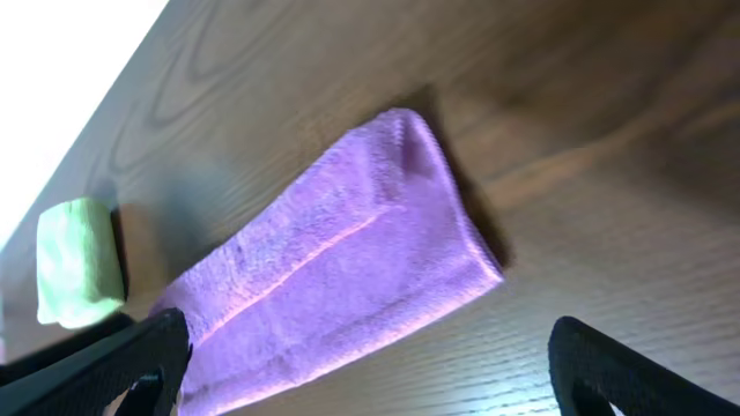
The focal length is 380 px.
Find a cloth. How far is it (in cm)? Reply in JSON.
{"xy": [361, 258], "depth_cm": 22.7}
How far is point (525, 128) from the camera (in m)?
0.182
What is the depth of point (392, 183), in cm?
20.8
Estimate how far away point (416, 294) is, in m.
0.207
